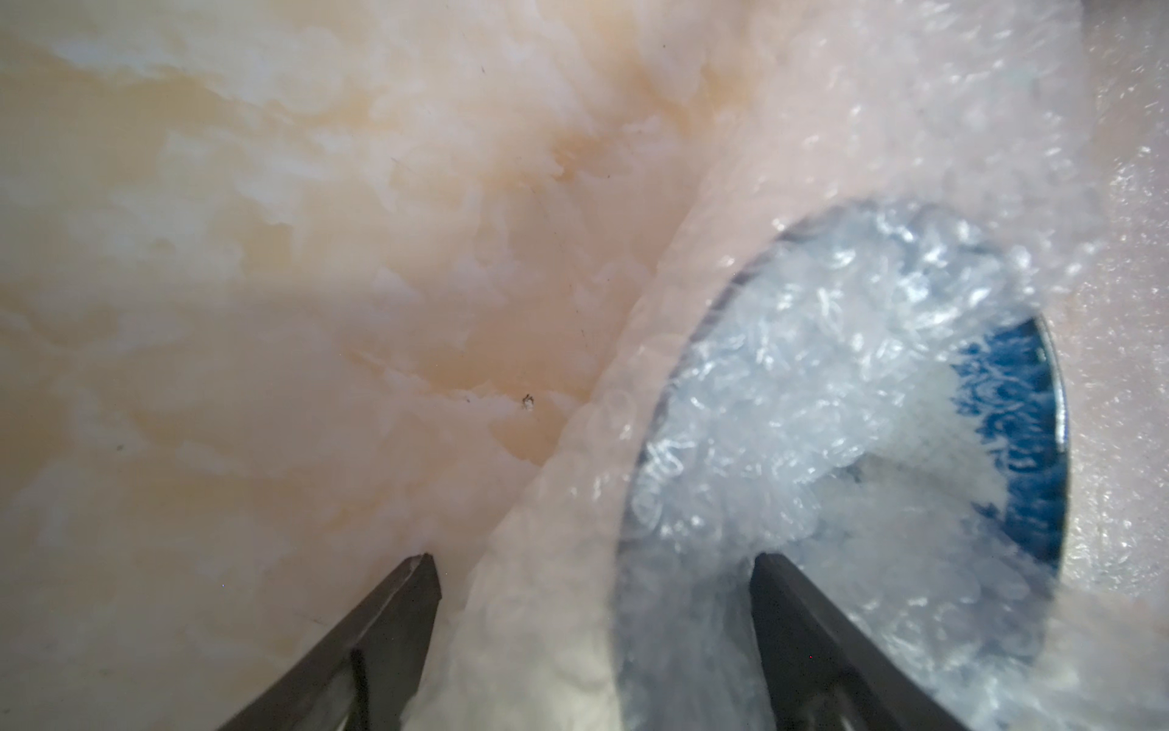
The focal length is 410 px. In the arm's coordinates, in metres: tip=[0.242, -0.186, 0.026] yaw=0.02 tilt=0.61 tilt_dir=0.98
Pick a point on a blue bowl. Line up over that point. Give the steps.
Blue bowl: pixel (1024, 412)
Where the gripper would land: (565, 557)
Offset right in the picture: about 0.092 m
Offset up in the picture: about 0.037 m
Picture right, in the arm's axes = (cos(yaw), sin(yaw)) = (cos(0.02), sin(0.02)) = (1.000, 0.020)
Picture up, in the arm's axes = (-sin(yaw), cos(yaw)) = (-0.020, 1.000)
Move = offset right * picture right + offset up * picture up = 0.092 * (1.000, 0.020) + 0.037 * (-0.020, 1.000) = (0.091, 0.039) m
New position = tip + move = (0.242, -0.186) + (0.091, 0.039) = (0.333, -0.147) m
Distance to move = sqrt(0.091^2 + 0.039^2) = 0.099 m
Already lined up (within 0.02 m)? 0.099 >= 0.02, so no
